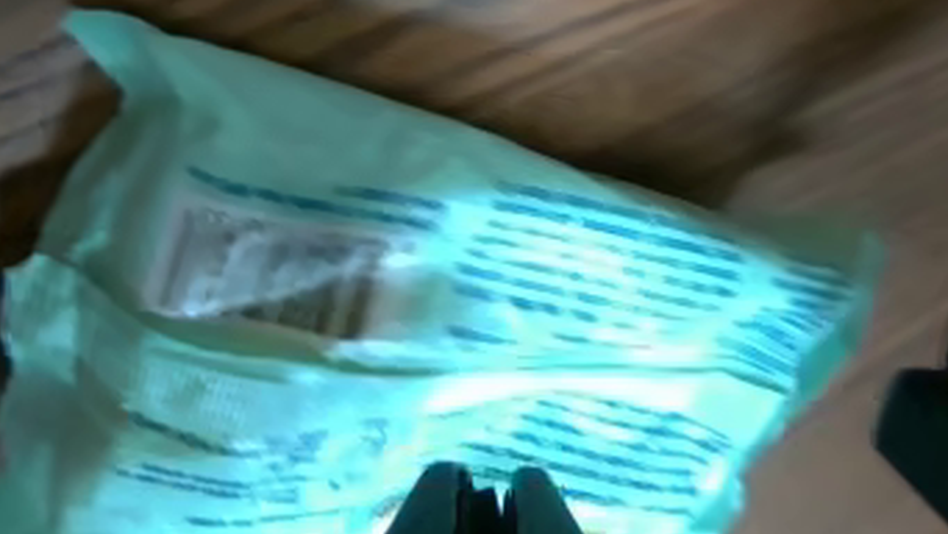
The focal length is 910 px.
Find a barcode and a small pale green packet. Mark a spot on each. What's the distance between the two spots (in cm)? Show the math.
Barcode: at (259, 271), depth ≈ 10.0 cm
Small pale green packet: at (334, 298), depth ≈ 10.5 cm
Gap across the image ≈ 0.8 cm
Depth gap = 10.5 - 10.0 = 0.5 cm
Total distance = √(gap across the image² + depth gap²) = √(0.8² + 0.5²) = 0.9 cm
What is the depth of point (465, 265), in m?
0.109
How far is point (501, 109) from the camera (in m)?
0.126
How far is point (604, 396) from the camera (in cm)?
13.3
